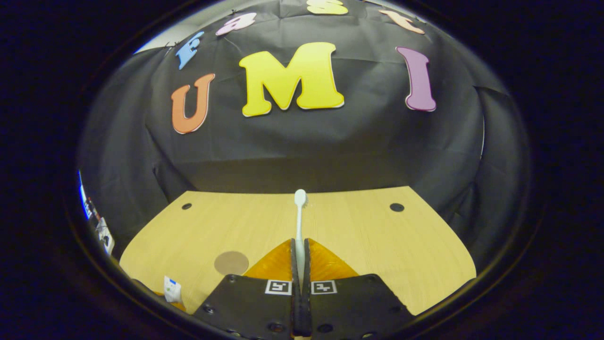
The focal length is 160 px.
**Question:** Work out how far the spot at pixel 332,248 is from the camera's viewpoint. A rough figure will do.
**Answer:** The spot at pixel 332,248 appears at a camera distance of 33 centimeters.

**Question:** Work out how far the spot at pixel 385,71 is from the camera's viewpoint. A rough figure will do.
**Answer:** The spot at pixel 385,71 appears at a camera distance of 34 centimeters.

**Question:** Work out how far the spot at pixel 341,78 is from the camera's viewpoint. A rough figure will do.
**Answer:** The spot at pixel 341,78 appears at a camera distance of 38 centimeters.

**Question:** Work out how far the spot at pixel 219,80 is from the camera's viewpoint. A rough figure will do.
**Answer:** The spot at pixel 219,80 appears at a camera distance of 43 centimeters.

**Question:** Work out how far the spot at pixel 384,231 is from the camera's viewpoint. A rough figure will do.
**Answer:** The spot at pixel 384,231 appears at a camera distance of 36 centimeters.

